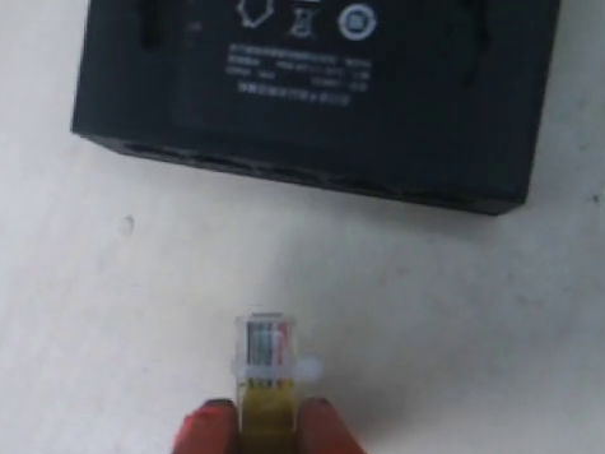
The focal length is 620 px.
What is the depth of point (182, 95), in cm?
11.3
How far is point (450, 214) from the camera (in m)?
0.130
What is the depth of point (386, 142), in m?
0.107
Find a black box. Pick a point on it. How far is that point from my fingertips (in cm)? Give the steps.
Where the fingertips would meet: at (270, 445), depth ≈ 12.0 cm
Black box: at (386, 98), depth ≈ 10.7 cm
Ahead = object depth - fingertip depth = 10.7 - 12.0 = -1.3 cm
Right of the fingertips ≈ 2.0 cm
Down from the fingertips ≈ -6.2 cm
Straight-line distance = sqrt(ahead^2 + right^2 + down^2) = sqrt((-1.3)^2 + 2.0^2 + (-6.2)^2) = 6.6 cm
